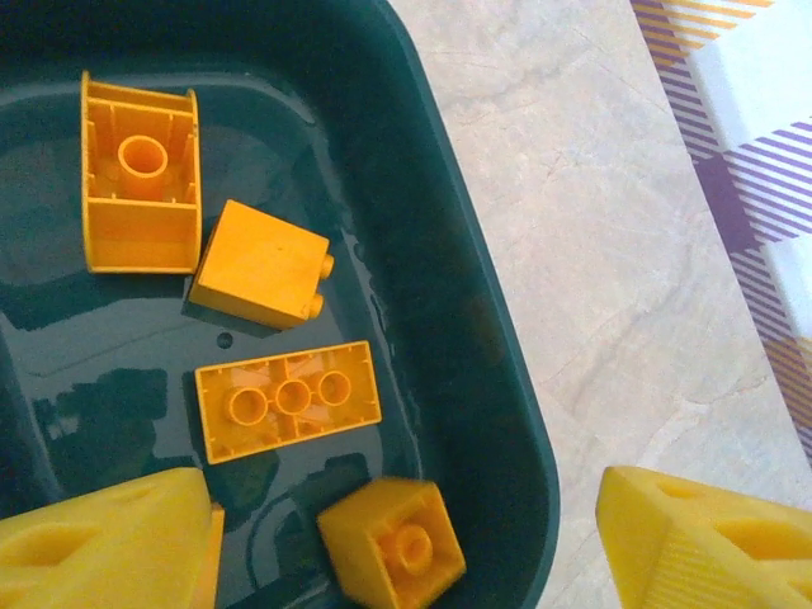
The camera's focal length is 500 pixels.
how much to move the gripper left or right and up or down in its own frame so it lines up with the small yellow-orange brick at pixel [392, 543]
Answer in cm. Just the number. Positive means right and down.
-0.3, 7.3
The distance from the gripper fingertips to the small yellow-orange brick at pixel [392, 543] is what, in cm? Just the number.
8.7
